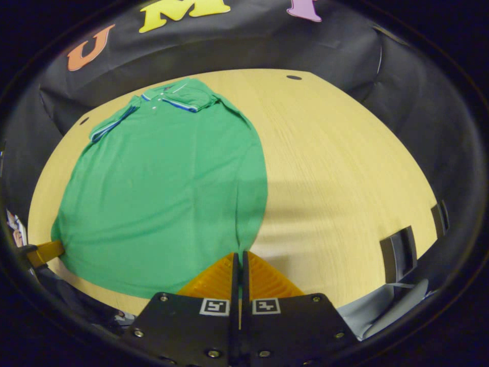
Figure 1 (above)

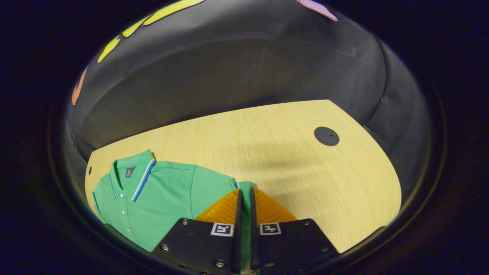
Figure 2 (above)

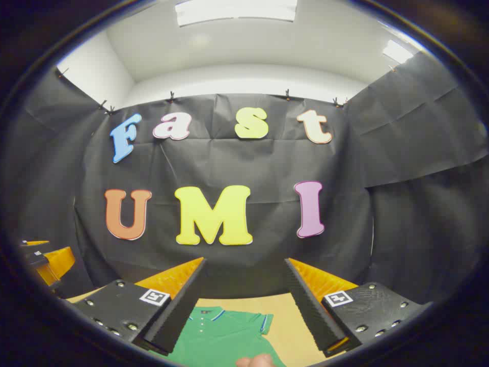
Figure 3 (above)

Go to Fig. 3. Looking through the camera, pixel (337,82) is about 1335mm away.
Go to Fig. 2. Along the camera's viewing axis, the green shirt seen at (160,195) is 152mm out.
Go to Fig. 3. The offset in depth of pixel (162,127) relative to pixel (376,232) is 206mm.
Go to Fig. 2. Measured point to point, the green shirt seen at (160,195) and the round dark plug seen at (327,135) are 334mm apart.
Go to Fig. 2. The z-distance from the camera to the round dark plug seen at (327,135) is 207mm.
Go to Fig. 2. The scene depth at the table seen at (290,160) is 180mm.
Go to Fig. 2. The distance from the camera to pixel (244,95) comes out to 276mm.
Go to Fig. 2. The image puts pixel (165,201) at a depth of 144mm.
